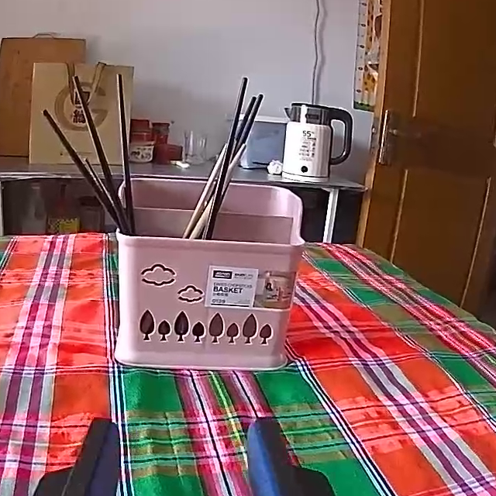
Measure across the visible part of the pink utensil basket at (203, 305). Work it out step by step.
Physical size ≈ 13.9 cm
Edge pixels: (119, 272), (295, 279)
Apparent size = √((295 − 119)² + (279 − 272)²) = 176 px
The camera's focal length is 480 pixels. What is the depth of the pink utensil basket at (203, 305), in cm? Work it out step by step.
Depth = focal length × physical size ÷ apparent size = 480 × 13.9 ÷ 176 = 37.9 cm
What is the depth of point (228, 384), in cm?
36.9
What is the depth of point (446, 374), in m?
0.390
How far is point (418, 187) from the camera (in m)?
1.482
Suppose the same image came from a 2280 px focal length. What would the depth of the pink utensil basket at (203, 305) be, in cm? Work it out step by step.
Depth = focal length × physical size ÷ apparent size = 2280 × 13.9 ÷ 176 = 180.1 cm
